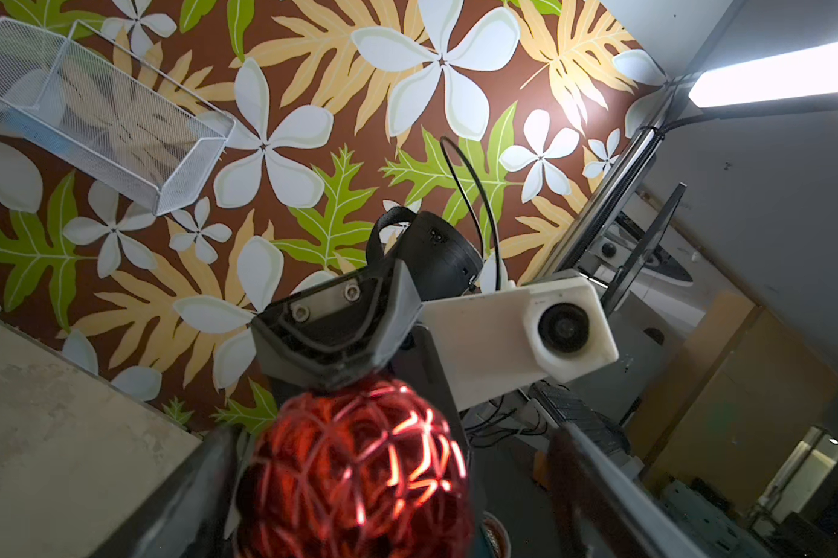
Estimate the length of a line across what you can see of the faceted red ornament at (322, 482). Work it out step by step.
Real span ≈ 5.0 cm
Opposite edges: (240, 482), (466, 482)
Apparent span = 466 - 240 = 226 px
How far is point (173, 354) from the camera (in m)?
0.688
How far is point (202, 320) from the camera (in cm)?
68.5
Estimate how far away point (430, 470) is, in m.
0.089
